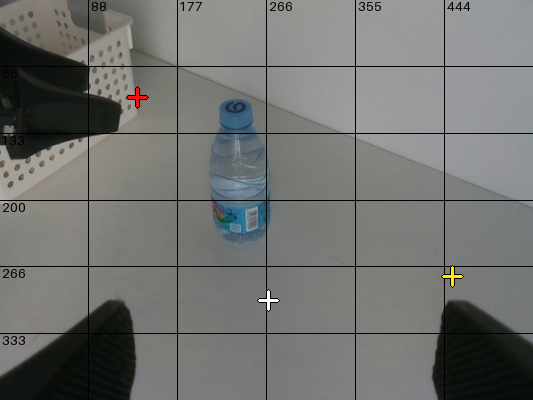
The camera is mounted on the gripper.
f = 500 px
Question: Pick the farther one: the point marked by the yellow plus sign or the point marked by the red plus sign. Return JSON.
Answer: {"value": "point marked by the red plus sign"}

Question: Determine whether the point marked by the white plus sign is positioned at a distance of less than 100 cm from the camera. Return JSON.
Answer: {"value": true}

